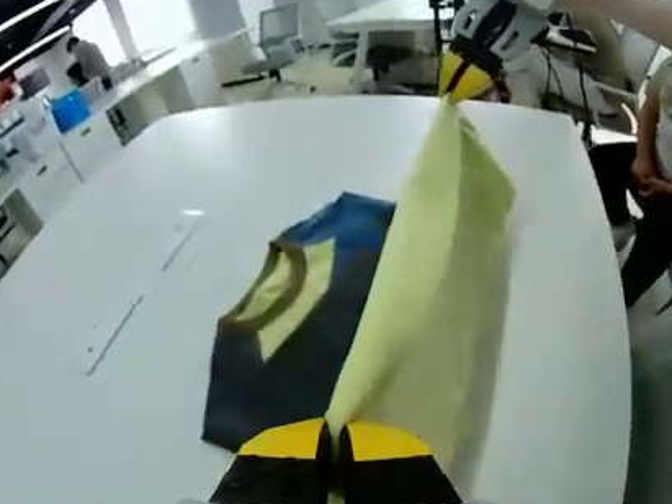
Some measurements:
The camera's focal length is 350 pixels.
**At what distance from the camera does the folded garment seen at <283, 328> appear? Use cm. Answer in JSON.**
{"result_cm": 33.2}

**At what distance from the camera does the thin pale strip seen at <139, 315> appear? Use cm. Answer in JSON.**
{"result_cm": 39.1}

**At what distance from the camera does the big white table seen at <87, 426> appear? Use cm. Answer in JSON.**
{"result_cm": 28.4}

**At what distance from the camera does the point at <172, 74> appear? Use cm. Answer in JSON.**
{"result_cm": 240.8}

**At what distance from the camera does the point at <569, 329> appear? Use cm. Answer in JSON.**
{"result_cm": 26.9}

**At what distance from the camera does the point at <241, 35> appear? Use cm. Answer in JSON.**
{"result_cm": 297.8}

